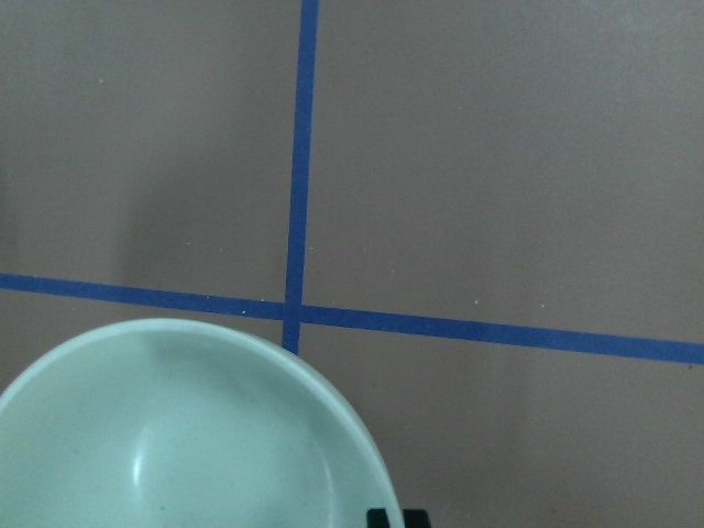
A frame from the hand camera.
Query: What's the depth of the surface at 503,300 in this frame, in mm?
Result: 260 mm.
Query: The surface at 75,205 is how far from the camera, in mm?
Result: 313 mm.
Query: What's the z-distance of the surface at 492,107 from the camera, in mm?
Result: 262 mm.
Query: Next: the surface at 164,392 or the surface at 30,351, which is closer to the camera?
Result: The surface at 164,392.
